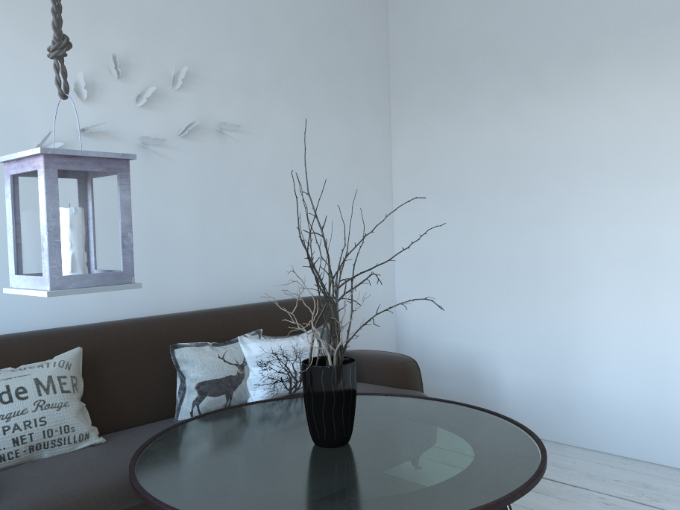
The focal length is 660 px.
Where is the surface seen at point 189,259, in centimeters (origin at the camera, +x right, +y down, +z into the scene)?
(-74, 2, 325)

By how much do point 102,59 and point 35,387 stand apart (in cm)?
147

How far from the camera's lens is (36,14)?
107 inches

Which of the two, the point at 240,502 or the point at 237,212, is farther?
the point at 237,212

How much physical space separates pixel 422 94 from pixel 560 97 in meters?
0.92

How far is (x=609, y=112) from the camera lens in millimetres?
3320

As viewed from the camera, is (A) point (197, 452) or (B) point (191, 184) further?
(B) point (191, 184)

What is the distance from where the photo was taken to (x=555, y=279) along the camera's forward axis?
3570mm

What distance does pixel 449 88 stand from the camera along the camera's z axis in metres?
3.99

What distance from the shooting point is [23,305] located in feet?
8.84

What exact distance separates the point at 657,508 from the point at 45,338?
2.57 m

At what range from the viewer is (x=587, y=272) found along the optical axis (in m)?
3.44

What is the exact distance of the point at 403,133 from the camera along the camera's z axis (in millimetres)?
4257

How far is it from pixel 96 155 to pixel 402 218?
2.96 m

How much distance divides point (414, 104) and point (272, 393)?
85.4 inches

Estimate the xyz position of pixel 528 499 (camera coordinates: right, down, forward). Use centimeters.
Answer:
(81, 106, 286)

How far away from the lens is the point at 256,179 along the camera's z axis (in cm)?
355

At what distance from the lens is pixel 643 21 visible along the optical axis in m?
3.19

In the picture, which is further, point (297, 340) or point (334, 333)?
point (297, 340)

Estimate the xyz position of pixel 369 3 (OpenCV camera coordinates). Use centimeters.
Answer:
(19, -159, 418)

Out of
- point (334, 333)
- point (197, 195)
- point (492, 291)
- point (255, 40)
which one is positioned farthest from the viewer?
point (492, 291)

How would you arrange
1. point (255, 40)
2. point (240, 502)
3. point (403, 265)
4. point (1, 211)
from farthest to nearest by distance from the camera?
point (403, 265), point (255, 40), point (1, 211), point (240, 502)

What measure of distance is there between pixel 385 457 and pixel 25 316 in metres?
1.63
